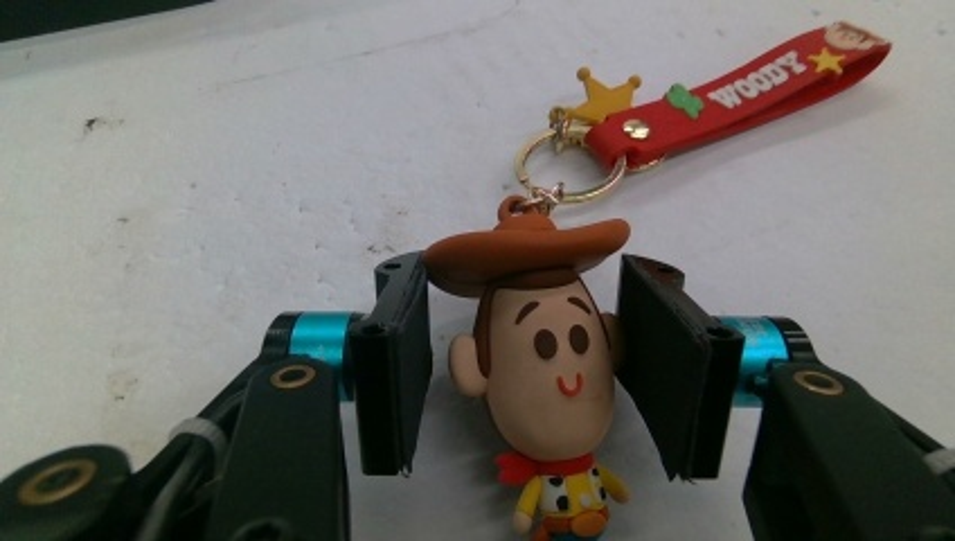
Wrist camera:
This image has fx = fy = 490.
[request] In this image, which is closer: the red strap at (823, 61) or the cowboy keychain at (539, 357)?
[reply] cowboy keychain
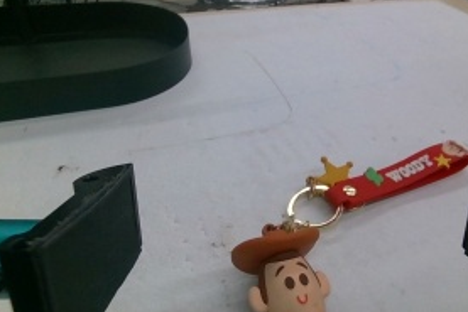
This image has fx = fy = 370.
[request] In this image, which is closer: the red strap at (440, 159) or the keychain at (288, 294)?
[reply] keychain
